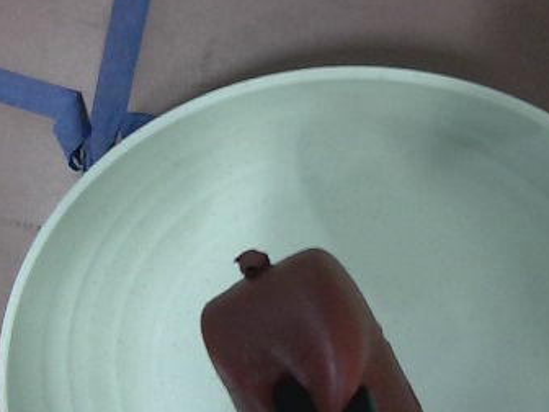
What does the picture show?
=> A smooth reddish-brown object with a small nub at one end is over a pale green round dish, with blue tape on the surface beside it.
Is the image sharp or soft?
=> Soft
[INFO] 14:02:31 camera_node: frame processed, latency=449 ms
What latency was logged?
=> 449 ms
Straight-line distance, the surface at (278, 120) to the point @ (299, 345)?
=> The point @ (299, 345) lies at a distance from the surface at (278, 120) of about 6.9 centimeters.
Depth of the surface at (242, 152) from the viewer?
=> The camera sees the surface at (242, 152) at a depth of 20.8 centimeters.
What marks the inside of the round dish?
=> Faint curved rings run along its inner surface.
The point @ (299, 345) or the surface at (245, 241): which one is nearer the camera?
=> Comparing the point @ (299, 345) and the surface at (245, 241), the smaller distance from the camera belongs to the point @ (299, 345).
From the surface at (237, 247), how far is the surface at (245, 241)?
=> The actual distance between the surface at (237, 247) and the surface at (245, 241) is close to 0.3 centimeters.
